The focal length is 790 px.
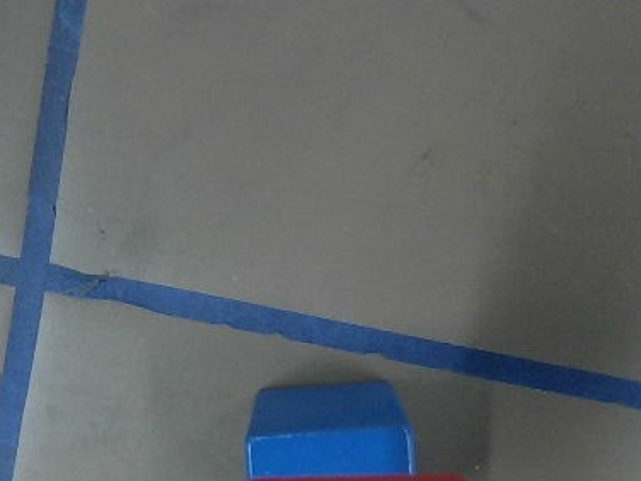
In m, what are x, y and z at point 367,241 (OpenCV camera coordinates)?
(0.016, 0.000, 0.272)

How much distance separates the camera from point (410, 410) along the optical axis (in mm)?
277

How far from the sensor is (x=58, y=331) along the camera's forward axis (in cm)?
27.1

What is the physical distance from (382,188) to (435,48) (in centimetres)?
4.9

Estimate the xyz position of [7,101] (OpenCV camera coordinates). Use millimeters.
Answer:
(-104, -46, 264)

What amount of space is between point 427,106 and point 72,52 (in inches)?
4.66

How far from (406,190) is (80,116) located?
0.112m

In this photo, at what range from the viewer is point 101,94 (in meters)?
0.265

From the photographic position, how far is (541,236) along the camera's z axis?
0.896 feet

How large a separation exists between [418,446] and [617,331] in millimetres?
80

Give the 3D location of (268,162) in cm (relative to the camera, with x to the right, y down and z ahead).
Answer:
(-1.8, -2.6, 26.9)

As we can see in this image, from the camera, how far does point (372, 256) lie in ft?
0.893

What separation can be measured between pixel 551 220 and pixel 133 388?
0.509 ft

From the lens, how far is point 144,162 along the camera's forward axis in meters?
0.267

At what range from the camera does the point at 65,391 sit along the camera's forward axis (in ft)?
0.897

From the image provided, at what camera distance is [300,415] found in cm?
24.6

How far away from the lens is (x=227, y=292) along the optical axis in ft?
0.892

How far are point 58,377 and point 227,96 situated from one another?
113 millimetres
